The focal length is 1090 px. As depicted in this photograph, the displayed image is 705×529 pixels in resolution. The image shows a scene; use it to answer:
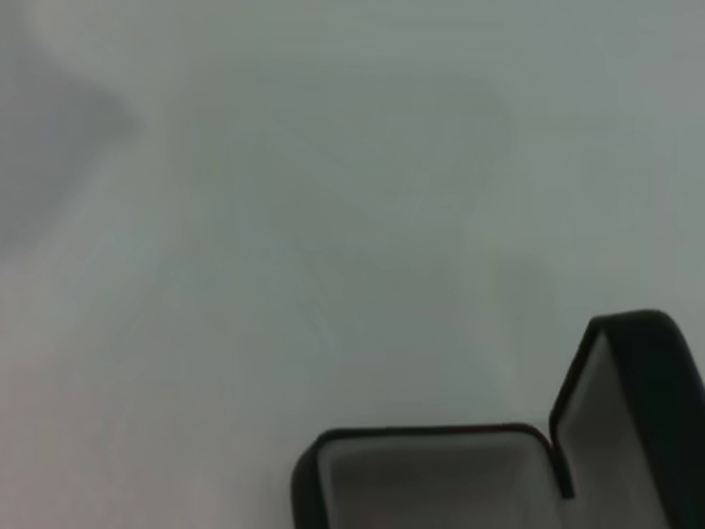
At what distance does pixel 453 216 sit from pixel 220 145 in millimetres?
71

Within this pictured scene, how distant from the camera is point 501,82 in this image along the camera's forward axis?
1.161 ft

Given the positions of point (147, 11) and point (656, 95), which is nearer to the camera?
point (147, 11)

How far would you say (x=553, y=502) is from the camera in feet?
0.880

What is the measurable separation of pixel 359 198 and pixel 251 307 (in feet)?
0.167

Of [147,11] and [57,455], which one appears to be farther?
[147,11]

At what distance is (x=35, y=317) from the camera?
0.796 ft

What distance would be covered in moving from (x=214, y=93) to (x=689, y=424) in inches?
6.11

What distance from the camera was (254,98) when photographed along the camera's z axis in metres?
0.302

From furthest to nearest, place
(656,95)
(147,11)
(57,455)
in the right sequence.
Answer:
(656,95) > (147,11) > (57,455)

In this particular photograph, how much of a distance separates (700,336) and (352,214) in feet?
0.395

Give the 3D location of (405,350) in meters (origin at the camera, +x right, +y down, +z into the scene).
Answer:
(0.014, 0.022, 0.283)

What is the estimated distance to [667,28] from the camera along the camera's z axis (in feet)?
1.361

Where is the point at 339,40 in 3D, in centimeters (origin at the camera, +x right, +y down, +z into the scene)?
(-0.4, -6.8, 32.8)

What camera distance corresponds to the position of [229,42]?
12.10 inches

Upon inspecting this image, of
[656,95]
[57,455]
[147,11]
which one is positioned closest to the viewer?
[57,455]

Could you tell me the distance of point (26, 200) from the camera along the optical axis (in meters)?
0.255

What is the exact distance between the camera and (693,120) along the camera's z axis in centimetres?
39.3

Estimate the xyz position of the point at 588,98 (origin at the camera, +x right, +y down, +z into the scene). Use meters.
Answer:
(0.081, -0.057, 0.371)

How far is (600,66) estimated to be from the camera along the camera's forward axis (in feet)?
1.256

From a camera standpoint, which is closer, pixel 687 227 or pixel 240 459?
pixel 240 459

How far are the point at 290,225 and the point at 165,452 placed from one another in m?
0.071

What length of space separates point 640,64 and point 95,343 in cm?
23.8
